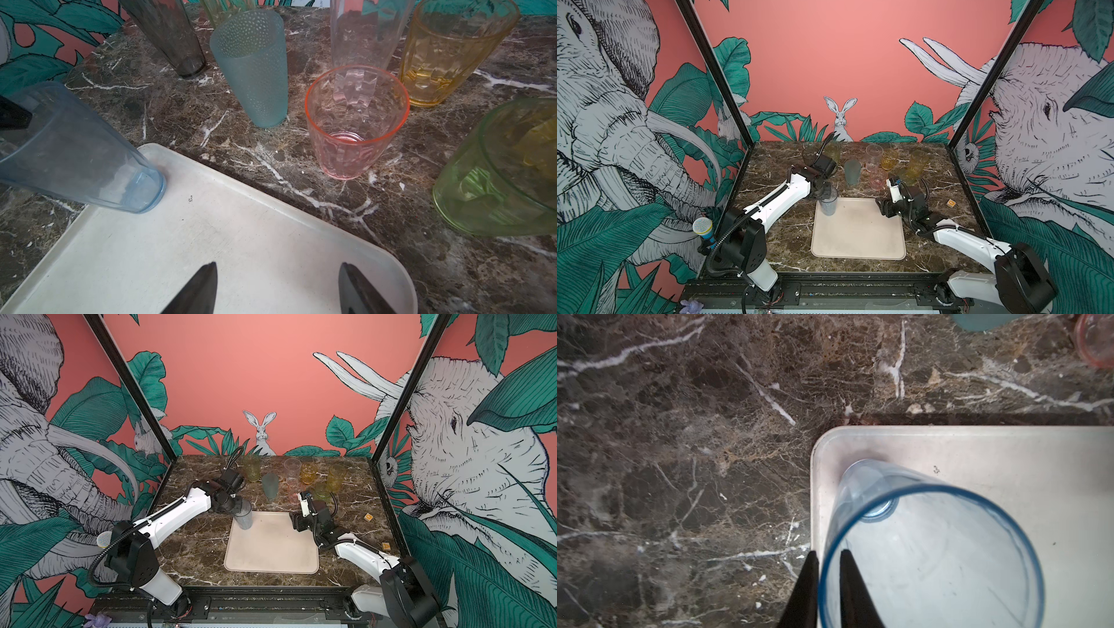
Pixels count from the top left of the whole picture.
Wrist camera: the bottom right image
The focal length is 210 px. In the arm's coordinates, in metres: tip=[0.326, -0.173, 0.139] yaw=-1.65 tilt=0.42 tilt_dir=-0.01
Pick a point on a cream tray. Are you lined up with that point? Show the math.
Cream tray: pixel (1016, 456)
Going straight down, the gripper lands at: (825, 562)
Gap right in the picture ≈ 0.189 m
Gap up in the picture ≈ 0.032 m
Picture right, in the arm's axes = (cos(yaw), sin(yaw)) = (cos(-1.65), sin(-1.65)) = (-0.079, -0.997)
Picture up, in the arm's axes = (-sin(yaw), cos(yaw)) = (0.997, -0.079)
Move = gap right · picture right + gap up · picture up = 0.189 · (-0.079, -0.997) + 0.032 · (0.997, -0.079) = (0.017, -0.191) m
Target = tip + move = (0.326, -0.173) + (0.017, -0.191) = (0.343, -0.364) m
Distance to move = √(0.017² + (-0.191)²) = 0.192 m
Lined up (within 0.02 m)? 0.192 ≥ 0.02, so no
